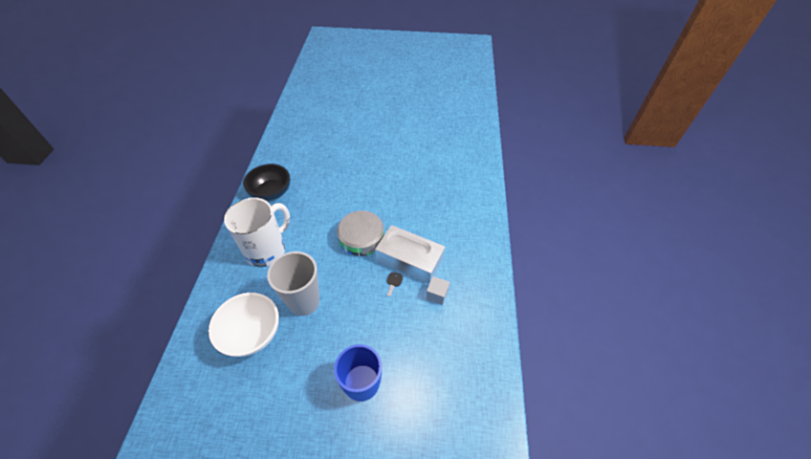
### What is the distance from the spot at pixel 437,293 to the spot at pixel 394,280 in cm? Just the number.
8.4

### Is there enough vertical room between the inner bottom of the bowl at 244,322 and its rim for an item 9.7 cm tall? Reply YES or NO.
NO

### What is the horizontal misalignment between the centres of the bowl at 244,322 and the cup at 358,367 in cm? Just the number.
19.1

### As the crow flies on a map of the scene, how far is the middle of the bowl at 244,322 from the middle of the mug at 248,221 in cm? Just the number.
16.3

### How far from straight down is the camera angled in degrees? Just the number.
38

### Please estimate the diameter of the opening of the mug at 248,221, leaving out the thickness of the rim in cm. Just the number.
7.1

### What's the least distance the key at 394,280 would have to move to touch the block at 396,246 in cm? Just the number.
0.6

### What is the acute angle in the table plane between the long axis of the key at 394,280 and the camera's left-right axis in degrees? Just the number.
72

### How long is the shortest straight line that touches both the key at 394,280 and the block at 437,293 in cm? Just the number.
5.0

